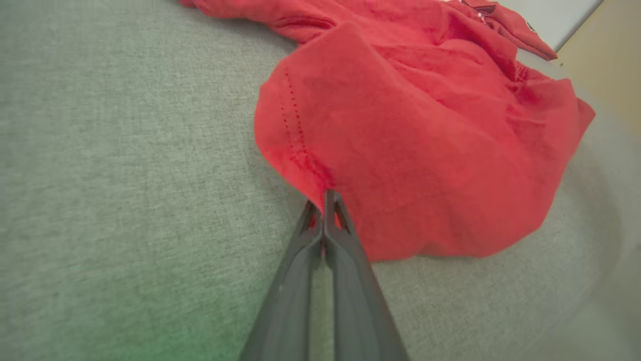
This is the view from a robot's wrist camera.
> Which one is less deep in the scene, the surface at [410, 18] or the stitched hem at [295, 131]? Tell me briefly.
Looks like the stitched hem at [295, 131].
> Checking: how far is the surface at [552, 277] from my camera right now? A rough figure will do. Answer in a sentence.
It's 6 inches away.
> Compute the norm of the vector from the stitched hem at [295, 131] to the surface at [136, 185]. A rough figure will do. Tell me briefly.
About 3 inches apart.
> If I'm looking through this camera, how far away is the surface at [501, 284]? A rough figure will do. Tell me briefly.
About 5 inches.
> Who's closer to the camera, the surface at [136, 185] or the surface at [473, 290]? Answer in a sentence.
The nearer one is the surface at [136, 185].
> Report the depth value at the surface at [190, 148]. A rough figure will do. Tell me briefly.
About 4 inches.
